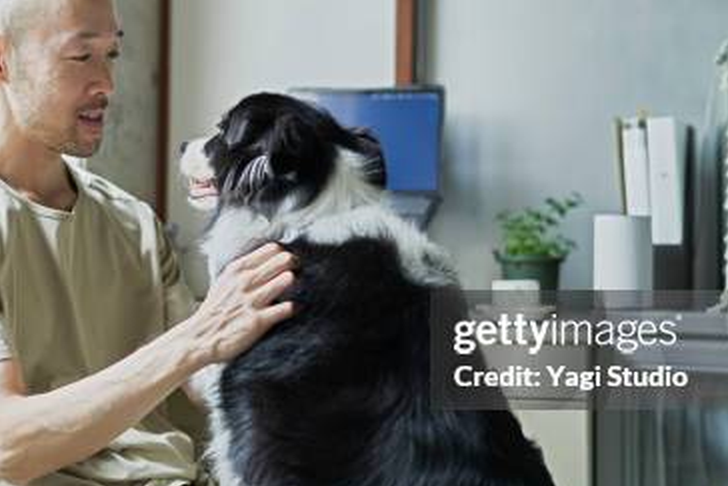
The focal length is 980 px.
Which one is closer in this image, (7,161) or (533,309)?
(7,161)

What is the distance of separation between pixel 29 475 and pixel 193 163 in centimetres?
47

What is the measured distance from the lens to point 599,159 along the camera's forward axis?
2.39 meters

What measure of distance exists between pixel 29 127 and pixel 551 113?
1440 millimetres

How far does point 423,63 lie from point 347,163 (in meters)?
1.27

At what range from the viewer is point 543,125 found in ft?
7.94

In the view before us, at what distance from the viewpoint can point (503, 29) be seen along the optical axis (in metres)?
2.45

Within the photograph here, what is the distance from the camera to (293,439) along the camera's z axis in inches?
44.3

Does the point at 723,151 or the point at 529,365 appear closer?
the point at 529,365

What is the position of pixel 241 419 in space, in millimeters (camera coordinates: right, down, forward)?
(-146, 208, 1166)

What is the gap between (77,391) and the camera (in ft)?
3.64

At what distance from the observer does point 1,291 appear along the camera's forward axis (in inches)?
47.9

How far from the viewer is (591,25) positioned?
2.40 meters

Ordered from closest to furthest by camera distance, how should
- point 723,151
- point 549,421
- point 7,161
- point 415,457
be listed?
1. point 415,457
2. point 7,161
3. point 549,421
4. point 723,151

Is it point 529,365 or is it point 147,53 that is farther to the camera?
point 147,53

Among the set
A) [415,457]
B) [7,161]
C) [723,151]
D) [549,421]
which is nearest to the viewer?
[415,457]

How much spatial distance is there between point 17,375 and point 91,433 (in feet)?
0.38

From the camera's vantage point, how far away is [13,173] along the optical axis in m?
1.33

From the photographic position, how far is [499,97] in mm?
2447

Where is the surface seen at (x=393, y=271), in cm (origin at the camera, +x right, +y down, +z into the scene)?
(3, 3, 118)

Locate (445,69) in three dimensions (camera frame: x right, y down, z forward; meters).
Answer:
(0.20, -0.44, 2.48)

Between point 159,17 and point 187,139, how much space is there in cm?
33

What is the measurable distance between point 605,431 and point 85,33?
1210mm
